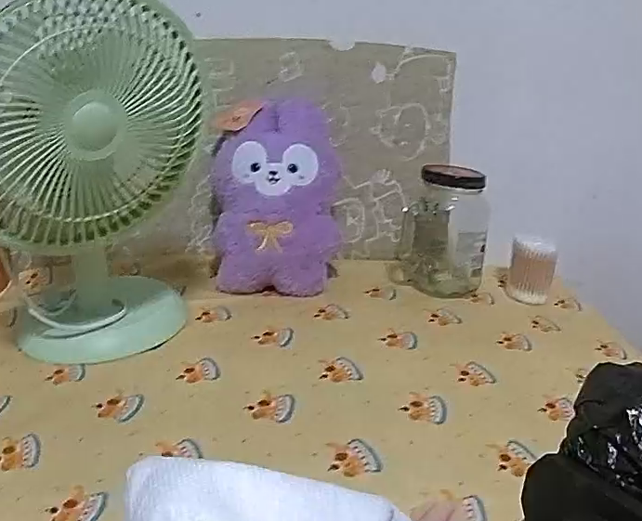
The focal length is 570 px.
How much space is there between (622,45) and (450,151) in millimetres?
319

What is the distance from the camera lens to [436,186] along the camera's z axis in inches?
24.12

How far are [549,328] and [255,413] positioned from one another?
13.88 inches

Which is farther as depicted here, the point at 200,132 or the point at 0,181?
the point at 200,132

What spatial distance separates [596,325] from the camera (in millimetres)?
606

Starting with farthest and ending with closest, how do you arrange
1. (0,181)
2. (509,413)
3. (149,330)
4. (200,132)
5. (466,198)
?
1. (466,198)
2. (149,330)
3. (200,132)
4. (509,413)
5. (0,181)

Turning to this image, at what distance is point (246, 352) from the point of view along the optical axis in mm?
493

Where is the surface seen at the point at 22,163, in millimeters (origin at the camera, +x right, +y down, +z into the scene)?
(-202, -79, 362)

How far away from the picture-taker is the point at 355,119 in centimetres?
68.7

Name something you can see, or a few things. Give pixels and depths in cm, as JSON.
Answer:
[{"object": "yellow desk", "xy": [283, 378], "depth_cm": 45.6}]

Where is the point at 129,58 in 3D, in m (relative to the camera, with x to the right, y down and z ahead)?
(-0.132, -0.157, 0.392)

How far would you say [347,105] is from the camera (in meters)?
0.680

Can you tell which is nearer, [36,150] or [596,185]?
[36,150]

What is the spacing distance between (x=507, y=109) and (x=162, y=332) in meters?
0.511

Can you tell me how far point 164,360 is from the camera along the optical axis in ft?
1.563

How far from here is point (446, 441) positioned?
0.384 m

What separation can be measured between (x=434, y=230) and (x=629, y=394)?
522 millimetres

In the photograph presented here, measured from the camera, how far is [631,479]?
99mm
